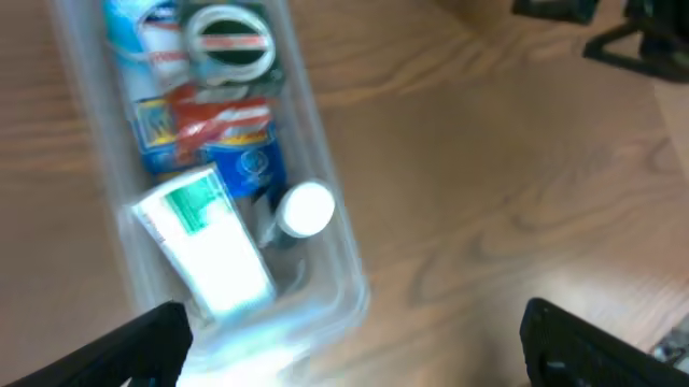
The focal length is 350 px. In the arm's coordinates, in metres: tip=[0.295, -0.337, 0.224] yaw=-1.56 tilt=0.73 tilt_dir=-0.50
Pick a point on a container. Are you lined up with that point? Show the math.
Container: at (244, 349)
Going straight down, the gripper lands at: (246, 276)
Error right in the picture: about 0.008 m
Error up in the picture: about -0.064 m
Picture right, in the arm's axes = (cos(yaw), sin(yaw)) = (cos(-1.56), sin(-1.56)) = (0.011, -1.000)
Picture up, in the arm's axes = (-sin(yaw), cos(yaw)) = (1.000, 0.011)
Move = error right * picture right + error up * picture up = 0.008 * (0.011, -1.000) + (-0.064) * (1.000, 0.011) = (-0.064, -0.009) m
Target = tip + move = (0.295, -0.337) + (-0.064, -0.009) = (0.231, -0.346) m
Distance to move = sqrt((-0.064)^2 + (-0.009)^2) = 0.065 m
Lined up (within 0.02 m)? 0.065 >= 0.02, so no
